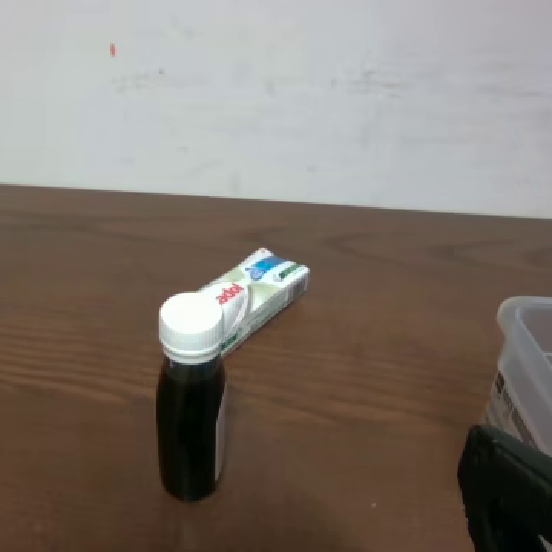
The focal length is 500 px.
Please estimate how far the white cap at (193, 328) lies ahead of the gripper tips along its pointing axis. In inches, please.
4.8
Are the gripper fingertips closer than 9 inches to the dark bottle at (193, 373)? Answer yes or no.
yes
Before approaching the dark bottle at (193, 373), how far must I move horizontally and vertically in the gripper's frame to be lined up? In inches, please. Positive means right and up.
[-0.3, -2.8]
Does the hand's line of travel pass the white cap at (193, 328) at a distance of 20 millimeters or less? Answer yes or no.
no
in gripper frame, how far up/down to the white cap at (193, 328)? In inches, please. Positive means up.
-1.9
